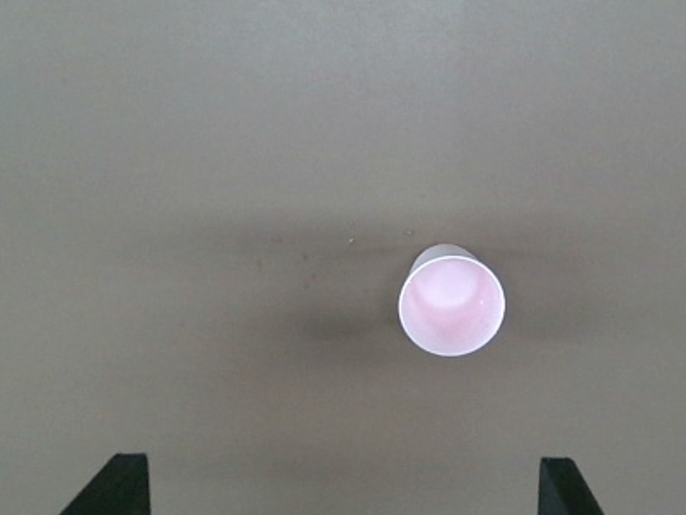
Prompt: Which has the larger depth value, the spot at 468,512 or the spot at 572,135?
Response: spot at 468,512

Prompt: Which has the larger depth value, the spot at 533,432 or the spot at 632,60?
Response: spot at 533,432

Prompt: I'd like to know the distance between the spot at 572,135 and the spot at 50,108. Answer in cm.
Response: 43.3

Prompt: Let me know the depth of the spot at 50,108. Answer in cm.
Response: 55.8

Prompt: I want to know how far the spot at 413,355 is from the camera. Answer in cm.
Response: 58.2

